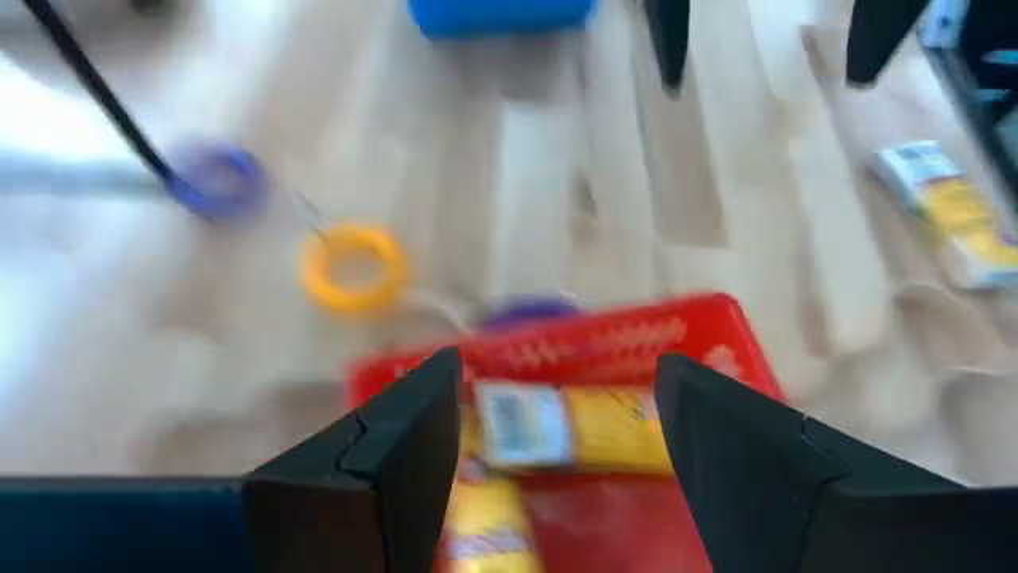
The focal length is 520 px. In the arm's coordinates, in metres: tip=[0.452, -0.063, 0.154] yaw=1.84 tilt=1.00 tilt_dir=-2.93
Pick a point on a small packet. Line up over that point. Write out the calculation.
Small packet: at (584, 428)
Spot straight below the gripper: (522, 503)
Offset right in the picture ≈ 0.024 m
Offset up in the picture ≈ 0.027 m
Picture right, in the arm's axes = (cos(yaw), sin(yaw)) = (cos(1.84), sin(1.84)) = (-0.266, 0.964)
Picture up, in the arm's axes = (-sin(yaw), cos(yaw)) = (-0.964, -0.266)
Move = offset right · picture right + offset up · picture up = 0.024 · (-0.266, 0.964) + 0.027 · (-0.964, -0.266) = (-0.032, 0.016) m
Goal = tip + move = (0.452, -0.063) + (-0.032, 0.016) = (0.420, -0.047) m
Distance to move = √((-0.032)² + 0.016²) = 0.036 m
Lined up before moving (within 0.02 m)? 0.036 ≥ 0.02, so no
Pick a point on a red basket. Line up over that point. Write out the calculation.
Red basket: at (613, 524)
Spot straight below the gripper: (522, 503)
Offset right in the picture ≈ 0.041 m
Offset up in the picture ≈ 0.000 m
Picture right, in the arm's axes = (cos(yaw), sin(yaw)) = (cos(1.84), sin(1.84)) = (-0.266, 0.964)
Picture up, in the arm's axes = (-sin(yaw), cos(yaw)) = (-0.964, -0.266)
Move = offset right · picture right + offset up · picture up = 0.041 · (-0.266, 0.964) + 0.000 · (-0.964, -0.266) = (-0.011, 0.040) m
Goal = tip + move = (0.452, -0.063) + (-0.011, 0.040) = (0.441, -0.023) m
Distance to move = √((-0.011)² + 0.040²) = 0.041 m
Lined up before moving (within 0.02 m)? 0.041 ≥ 0.02, so no
